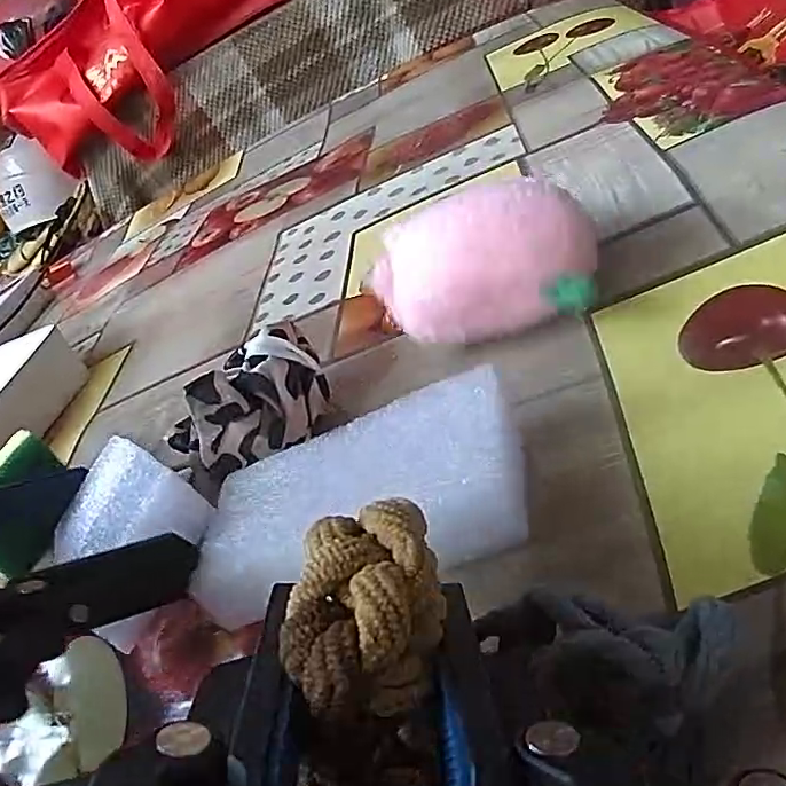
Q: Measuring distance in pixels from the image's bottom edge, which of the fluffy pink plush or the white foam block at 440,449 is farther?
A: the fluffy pink plush
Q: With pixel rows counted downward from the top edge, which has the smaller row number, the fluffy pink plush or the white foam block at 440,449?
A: the fluffy pink plush
